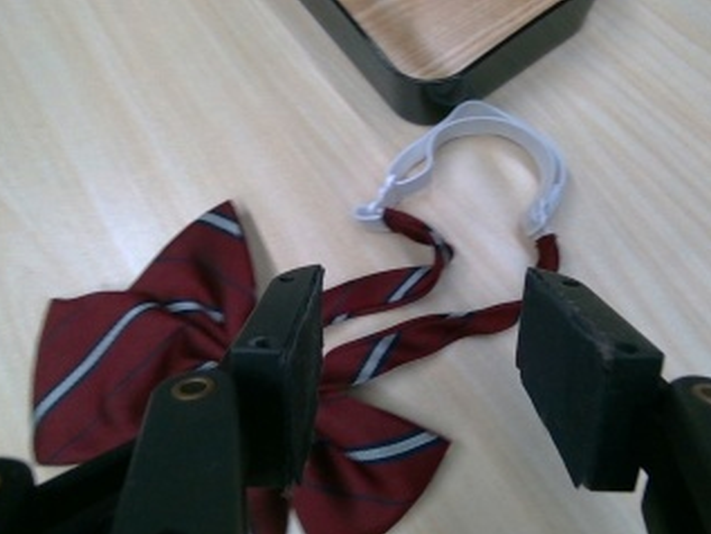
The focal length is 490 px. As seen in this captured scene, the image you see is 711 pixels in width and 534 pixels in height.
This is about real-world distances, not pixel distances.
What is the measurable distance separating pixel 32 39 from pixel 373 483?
0.244 meters

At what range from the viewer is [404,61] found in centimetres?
19.6

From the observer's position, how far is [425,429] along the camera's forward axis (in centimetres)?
15.8

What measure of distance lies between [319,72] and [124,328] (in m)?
0.128

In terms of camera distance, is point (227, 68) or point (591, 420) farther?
point (227, 68)

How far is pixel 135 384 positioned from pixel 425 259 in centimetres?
11.2

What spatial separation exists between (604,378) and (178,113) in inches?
7.83

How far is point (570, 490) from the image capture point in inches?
6.30

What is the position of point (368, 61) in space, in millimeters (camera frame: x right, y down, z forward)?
(5, -78, 185)

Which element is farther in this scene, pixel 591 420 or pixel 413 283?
pixel 413 283

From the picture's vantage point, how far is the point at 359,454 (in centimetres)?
15.6

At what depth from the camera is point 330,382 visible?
6.60 inches

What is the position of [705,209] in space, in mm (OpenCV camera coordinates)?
(131, -22, 177)

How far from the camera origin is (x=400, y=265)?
0.608 ft

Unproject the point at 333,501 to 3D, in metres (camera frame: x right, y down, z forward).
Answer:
(-0.007, 0.077, 0.160)

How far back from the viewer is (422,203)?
19.0 cm

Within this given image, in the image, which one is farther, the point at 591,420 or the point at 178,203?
the point at 178,203

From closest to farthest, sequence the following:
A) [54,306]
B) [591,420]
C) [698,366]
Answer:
[591,420]
[698,366]
[54,306]

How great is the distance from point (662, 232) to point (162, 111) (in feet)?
0.682

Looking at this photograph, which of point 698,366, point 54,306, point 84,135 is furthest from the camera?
point 84,135

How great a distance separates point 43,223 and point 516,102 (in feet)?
0.659

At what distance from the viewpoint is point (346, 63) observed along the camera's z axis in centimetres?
20.8

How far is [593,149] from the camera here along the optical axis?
0.187 m
